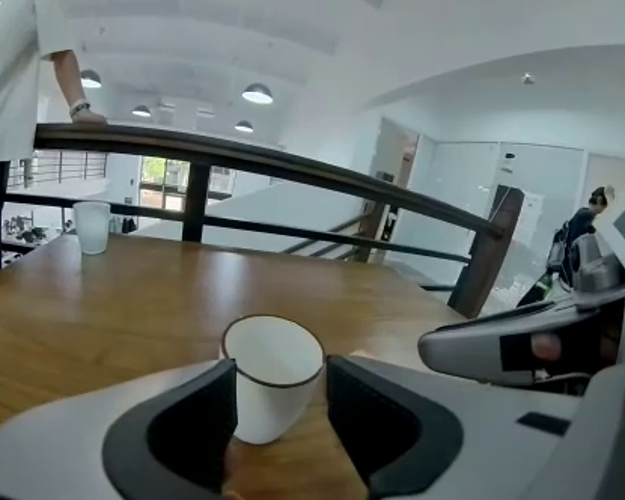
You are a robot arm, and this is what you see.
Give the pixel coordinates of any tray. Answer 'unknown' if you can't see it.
unknown

